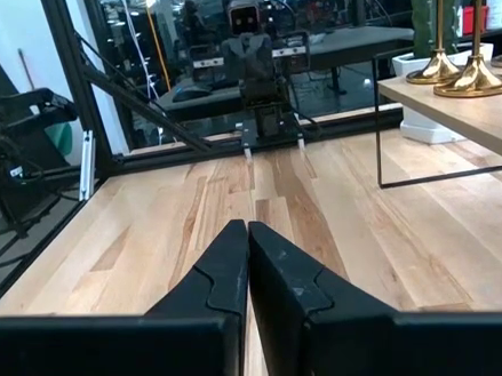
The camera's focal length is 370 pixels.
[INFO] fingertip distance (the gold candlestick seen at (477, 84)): 34 cm
